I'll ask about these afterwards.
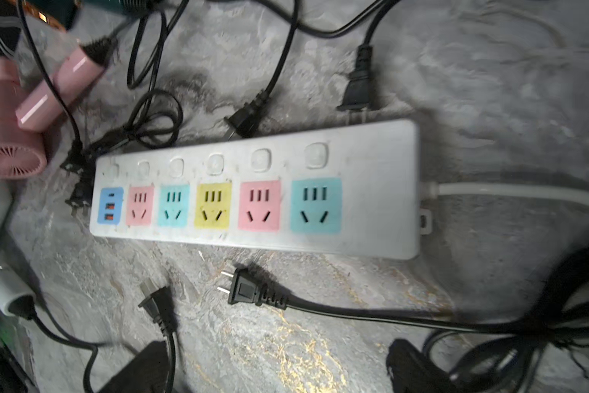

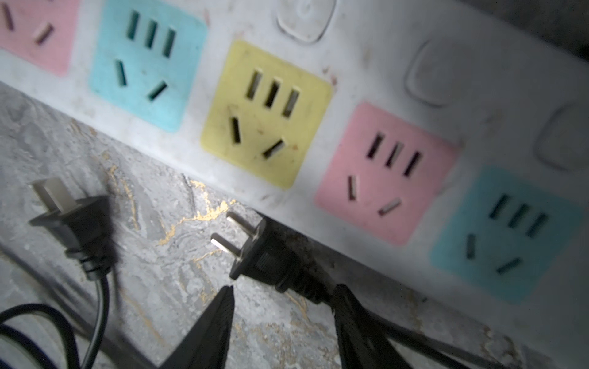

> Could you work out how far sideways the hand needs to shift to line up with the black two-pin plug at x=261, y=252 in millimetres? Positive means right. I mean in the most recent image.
-11
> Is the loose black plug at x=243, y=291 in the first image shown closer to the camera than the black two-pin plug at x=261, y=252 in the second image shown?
no
